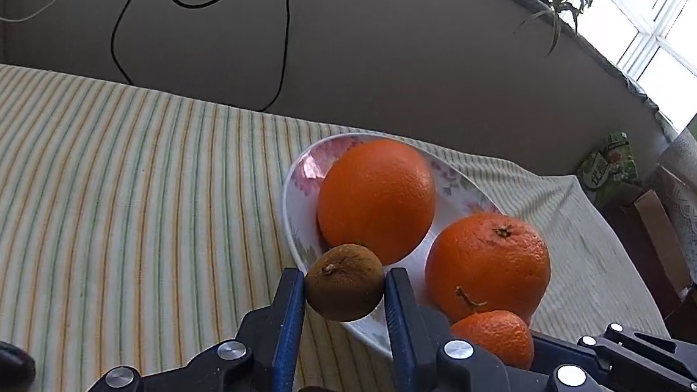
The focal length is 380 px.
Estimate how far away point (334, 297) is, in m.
0.11
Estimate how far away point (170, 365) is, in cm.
13.7
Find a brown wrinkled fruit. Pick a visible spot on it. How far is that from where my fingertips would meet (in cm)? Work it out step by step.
Where the fingertips would meet: at (345, 280), depth: about 13.1 cm
Brown wrinkled fruit: at (344, 281), depth: about 11.2 cm
Ahead = object depth - fingertip depth = 11.2 - 13.1 = -1.9 cm
Right of the fingertips: about 0.0 cm
Down from the fingertips: about -0.4 cm
Total distance = sqrt(ahead^2 + right^2 + down^2) = sqrt((-1.9)^2 + 0.0^2 + (-0.4)^2) = 1.9 cm
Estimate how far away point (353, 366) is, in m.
0.17
